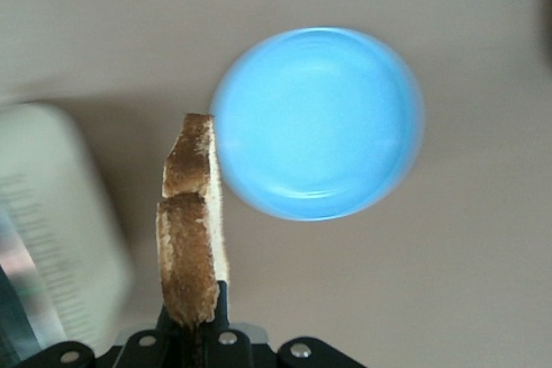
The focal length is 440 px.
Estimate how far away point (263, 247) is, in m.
0.499
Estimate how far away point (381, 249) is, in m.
0.496
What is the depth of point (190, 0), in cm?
42.6
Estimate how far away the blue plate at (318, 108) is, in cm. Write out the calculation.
Actual size ≈ 19.9 cm
Edge pixels: (305, 29), (333, 218)
Apparent size = √((333 - 305)² + (218 - 29)²) = 191 px
Distance = focal length · actual size / apparent size = 440 · 19.9 / 191 = 45.8 cm
